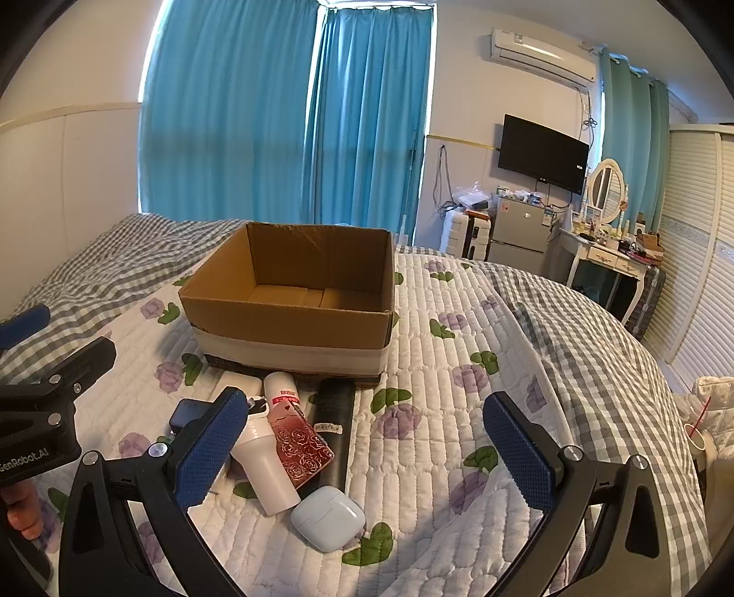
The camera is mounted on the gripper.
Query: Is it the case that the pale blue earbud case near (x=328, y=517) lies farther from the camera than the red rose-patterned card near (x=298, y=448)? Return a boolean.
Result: False
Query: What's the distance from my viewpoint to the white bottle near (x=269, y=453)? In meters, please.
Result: 0.193 meters.
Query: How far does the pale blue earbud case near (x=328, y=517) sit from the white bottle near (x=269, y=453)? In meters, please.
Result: 0.069 meters.
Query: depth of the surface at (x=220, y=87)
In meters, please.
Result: 0.944 meters.
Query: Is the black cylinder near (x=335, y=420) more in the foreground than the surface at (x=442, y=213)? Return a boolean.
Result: True
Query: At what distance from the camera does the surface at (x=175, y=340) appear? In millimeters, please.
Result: 308 millimeters.
